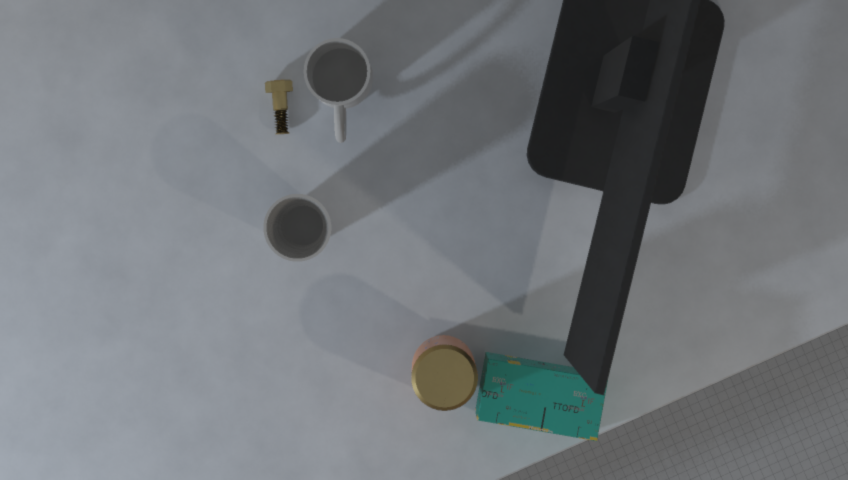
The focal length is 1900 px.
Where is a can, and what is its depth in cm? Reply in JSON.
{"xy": [444, 373], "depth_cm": 187.3}
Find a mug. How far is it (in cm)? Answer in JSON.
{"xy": [338, 78], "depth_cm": 198.2}
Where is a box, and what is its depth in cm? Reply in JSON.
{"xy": [538, 397], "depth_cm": 191.7}
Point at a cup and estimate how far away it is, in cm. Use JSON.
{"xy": [297, 227], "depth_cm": 198.6}
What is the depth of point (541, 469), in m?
2.68
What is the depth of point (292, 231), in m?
1.99
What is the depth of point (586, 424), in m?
1.92
